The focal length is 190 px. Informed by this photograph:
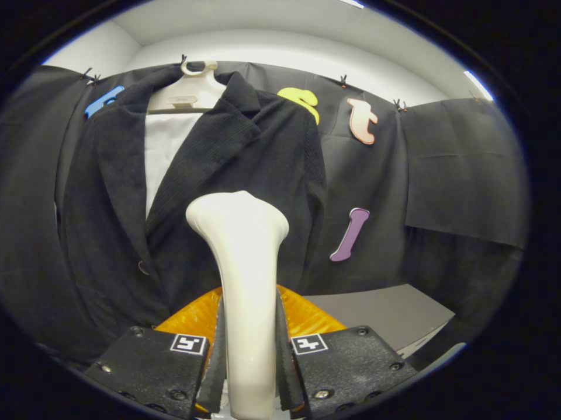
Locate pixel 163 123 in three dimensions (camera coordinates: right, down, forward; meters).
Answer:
(-0.151, -0.138, 0.197)

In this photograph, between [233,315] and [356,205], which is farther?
[356,205]

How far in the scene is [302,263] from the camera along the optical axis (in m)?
0.248

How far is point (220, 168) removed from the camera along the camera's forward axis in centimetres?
20.7

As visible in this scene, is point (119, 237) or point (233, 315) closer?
point (233, 315)

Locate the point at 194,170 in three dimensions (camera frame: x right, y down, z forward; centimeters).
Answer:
(-9.2, -5.2, 19.1)

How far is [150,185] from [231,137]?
0.389ft

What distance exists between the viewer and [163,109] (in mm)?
209

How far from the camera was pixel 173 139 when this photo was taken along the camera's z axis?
202mm

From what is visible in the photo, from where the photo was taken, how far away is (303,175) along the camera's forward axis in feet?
0.816

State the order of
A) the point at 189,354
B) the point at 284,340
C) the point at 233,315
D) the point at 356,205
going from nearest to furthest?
1. the point at 189,354
2. the point at 284,340
3. the point at 233,315
4. the point at 356,205

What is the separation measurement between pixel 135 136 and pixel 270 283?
0.845 ft

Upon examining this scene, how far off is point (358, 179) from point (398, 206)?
301mm

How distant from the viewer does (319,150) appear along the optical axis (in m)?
0.269

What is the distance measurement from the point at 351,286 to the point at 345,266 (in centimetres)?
16.6

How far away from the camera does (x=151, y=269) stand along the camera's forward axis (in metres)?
0.181

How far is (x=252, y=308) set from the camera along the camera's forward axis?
9.9cm
